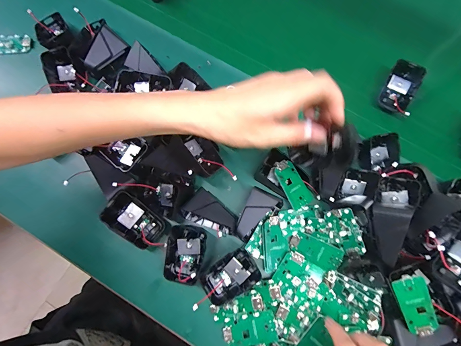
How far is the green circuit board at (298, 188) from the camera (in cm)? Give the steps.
Opposite edges: (282, 160), (306, 206)
Real size ≈ 6.6 cm
Apparent size = √((306 − 282)² + (206 − 160)²) = 52 px
Focal length ≈ 260 px
Distance = focal length × real size / apparent size = 260 × 6.6 / 52 = 33.0 cm
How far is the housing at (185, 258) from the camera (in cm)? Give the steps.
Opposite edges: (191, 225), (178, 283)
Real size ≈ 7.3 cm
Apparent size = √((191 − 178)² + (283 − 225)²) = 59 px
Distance = focal length × real size / apparent size = 260 × 7.3 / 59 = 32.2 cm
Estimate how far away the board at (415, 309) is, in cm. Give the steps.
Opposite edges: (405, 275), (429, 335)
Real size ≈ 6.8 cm
Apparent size = √((429 − 405)² + (335 − 275)²) = 65 px
Distance = focal length × real size / apparent size = 260 × 6.8 / 65 = 27.2 cm
